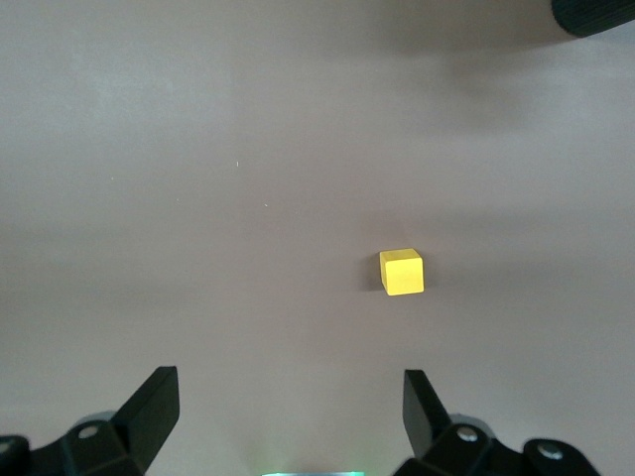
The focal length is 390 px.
Prompt: How wide does the yellow block at pixel (402, 265) measure?
Response: roughly 5.5 centimetres

Prompt: What's the length of the vector from the black cylinder at pixel (580, 17) to the yellow block at pixel (402, 265)?
Response: roughly 35.0 centimetres

